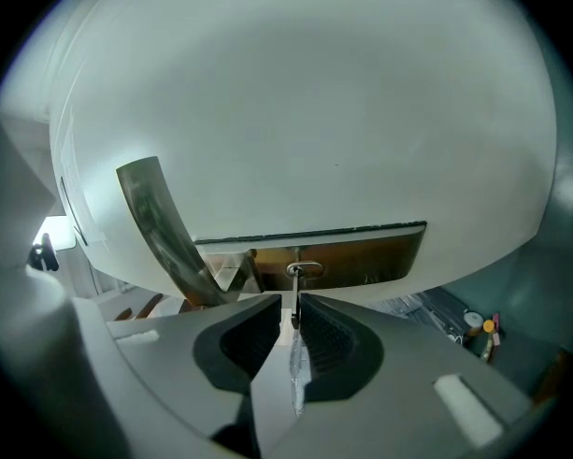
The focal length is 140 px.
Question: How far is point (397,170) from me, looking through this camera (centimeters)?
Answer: 8.1 cm.

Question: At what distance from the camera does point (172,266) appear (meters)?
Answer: 0.086 m.

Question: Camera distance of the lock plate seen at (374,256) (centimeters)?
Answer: 10.8 cm.

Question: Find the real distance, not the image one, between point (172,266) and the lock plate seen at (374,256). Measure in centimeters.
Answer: 16.0 cm.

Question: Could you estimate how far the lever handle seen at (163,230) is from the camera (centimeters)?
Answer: 7.6 cm.

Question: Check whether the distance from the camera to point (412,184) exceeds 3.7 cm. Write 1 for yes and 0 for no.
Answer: 1

